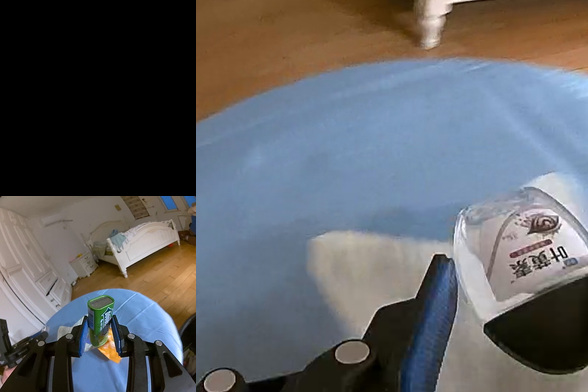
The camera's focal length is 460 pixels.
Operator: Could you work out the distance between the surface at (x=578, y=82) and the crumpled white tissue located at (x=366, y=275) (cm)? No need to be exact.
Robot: approximately 23 cm
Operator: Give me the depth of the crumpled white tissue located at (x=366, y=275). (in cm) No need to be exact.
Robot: approximately 22 cm
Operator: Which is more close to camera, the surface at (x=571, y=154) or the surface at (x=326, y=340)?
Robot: the surface at (x=326, y=340)
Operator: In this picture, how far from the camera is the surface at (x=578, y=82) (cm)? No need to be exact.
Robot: approximately 33 cm
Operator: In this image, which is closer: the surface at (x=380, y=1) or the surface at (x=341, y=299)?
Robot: the surface at (x=341, y=299)
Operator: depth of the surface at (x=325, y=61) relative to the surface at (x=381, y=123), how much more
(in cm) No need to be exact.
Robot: approximately 117 cm
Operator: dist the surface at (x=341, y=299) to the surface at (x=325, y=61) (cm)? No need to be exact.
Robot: approximately 136 cm
